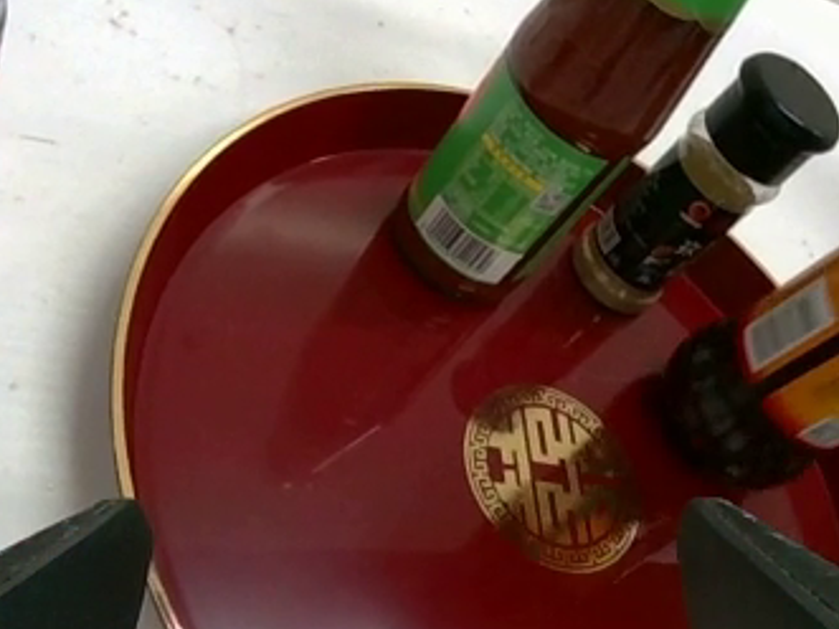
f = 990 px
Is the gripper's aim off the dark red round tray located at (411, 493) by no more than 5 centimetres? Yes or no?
no
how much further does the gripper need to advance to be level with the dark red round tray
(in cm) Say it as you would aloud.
nine centimetres
